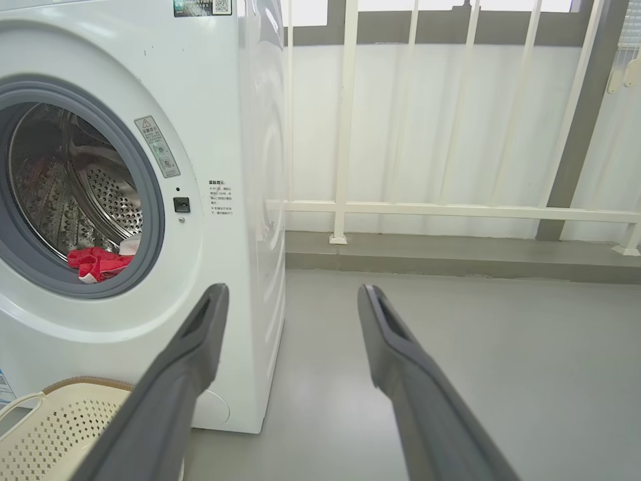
Input: Distance of pixel x=493, y=257 from the lens? Tell me briefly.
Output: From the viewpoint of this photo, pixel x=493, y=257 is 4.2 feet away.
Input: How far would I have to move to get from pixel x=514, y=146 to pixel x=127, y=335 in a straight line? Tell me briefly.
Output: Pixel x=514, y=146 and pixel x=127, y=335 are 4.7 feet apart.
Input: If I'm looking through this camera, how far away is pixel x=260, y=82? Tell me briefly.
Output: Pixel x=260, y=82 lies at roughly 1.5 feet from the camera.
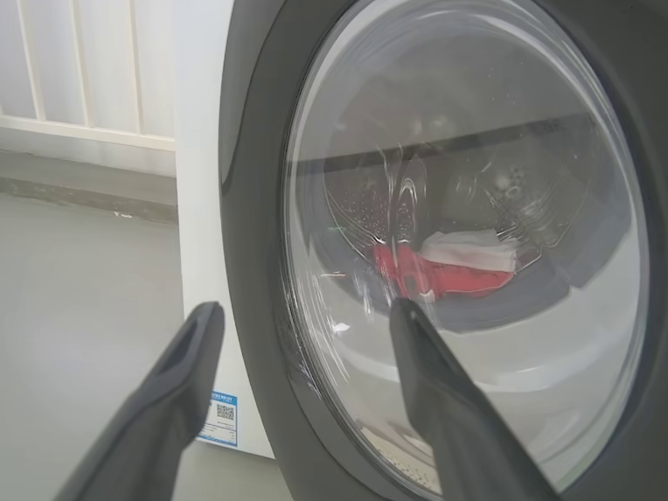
Input: Distance of pixel x=20, y=22 from the lens? Tell me briefly.
Output: From the viewpoint of this photo, pixel x=20, y=22 is 3.2 feet away.
Input: How far would I have to move to get from pixel x=61, y=76 to pixel x=26, y=324 in a straight line? Tell me briefly.
Output: Pixel x=61, y=76 and pixel x=26, y=324 are 2.1 feet apart.
Input: If I'm looking through this camera, how far away is pixel x=189, y=212? Tell me briefly.
Output: Pixel x=189, y=212 lies at roughly 1.5 feet from the camera.
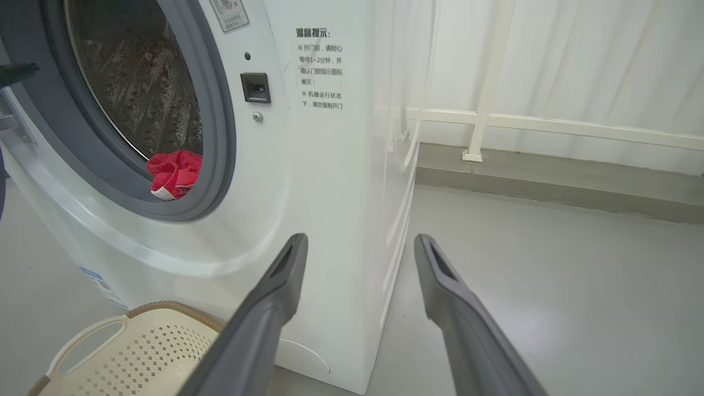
Input: Distance of pixel x=322, y=168 from the lens? Tell me briefly.
Output: From the viewpoint of this photo, pixel x=322, y=168 is 0.6 feet away.
Input: How far would I have to move to get from pixel x=315, y=221 to pixel x=553, y=333 in a straight line? Tell me briefly.
Output: Pixel x=315, y=221 and pixel x=553, y=333 are 1.8 feet apart.
Input: If I'm looking through this camera, how far away is pixel x=315, y=221? Tell me briefly.
Output: Pixel x=315, y=221 lies at roughly 0.7 feet from the camera.
